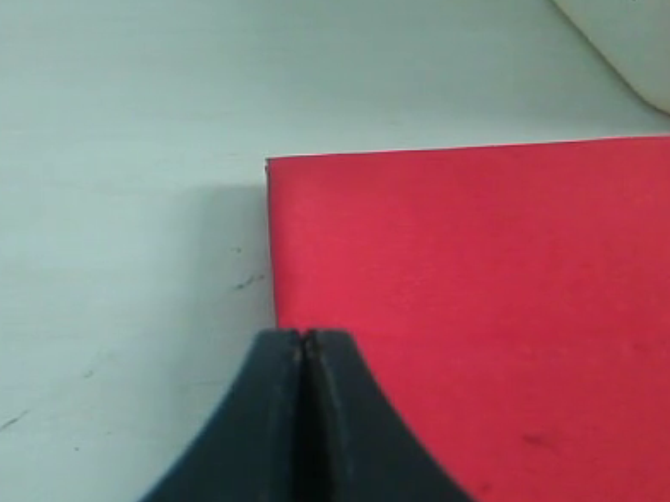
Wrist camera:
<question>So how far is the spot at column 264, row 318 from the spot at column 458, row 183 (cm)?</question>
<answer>12.2cm</answer>
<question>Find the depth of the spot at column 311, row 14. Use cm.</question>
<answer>58.2cm</answer>
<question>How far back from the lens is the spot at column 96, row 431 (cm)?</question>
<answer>31.8cm</answer>
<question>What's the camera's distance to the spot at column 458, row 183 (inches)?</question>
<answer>16.3in</answer>
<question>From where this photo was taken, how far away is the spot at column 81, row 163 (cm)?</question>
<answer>44.8cm</answer>
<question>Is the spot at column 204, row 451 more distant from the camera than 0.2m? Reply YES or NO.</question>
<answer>NO</answer>
